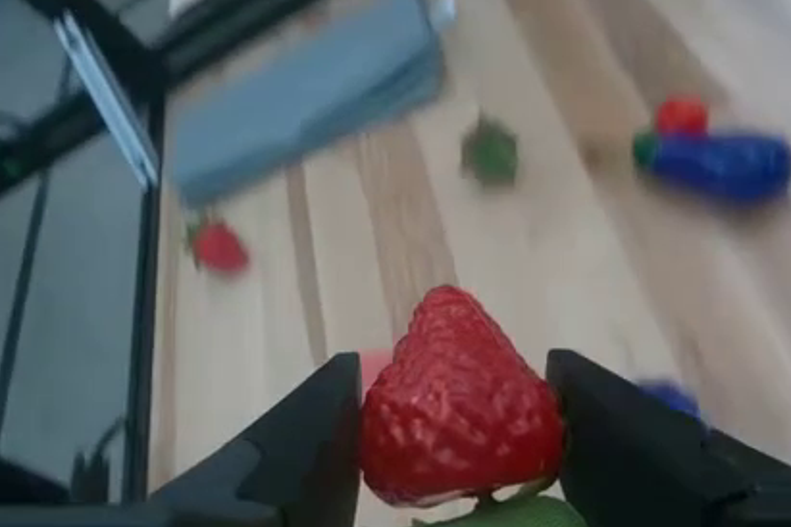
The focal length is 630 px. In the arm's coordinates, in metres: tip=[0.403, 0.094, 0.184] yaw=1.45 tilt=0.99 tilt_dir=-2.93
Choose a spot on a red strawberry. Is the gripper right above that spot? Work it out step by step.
Red strawberry: pixel (462, 424)
Spot straight below the gripper: (456, 373)
Offset right in the image ≈ 0.006 m
Offset up in the image ≈ -0.013 m
Image right, in the arm's axes = (cos(yaw), sin(yaw)) = (cos(1.45), sin(1.45)) = (0.121, 0.993)
Image up, in the arm's axes = (-sin(yaw), cos(yaw)) = (-0.993, 0.121)
Move = offset right × image right + offset up × image up = 0.006 × (0.121, 0.993) + (-0.013) × (-0.993, 0.121) = (0.014, 0.004) m
Target = tip + move = (0.403, 0.094) + (0.014, 0.004) = (0.417, 0.098) m
Length of the move = √(0.014² + 0.004²) = 0.015 m
Lined up (within 0.02 m)? 0.015 < 0.02, so yes
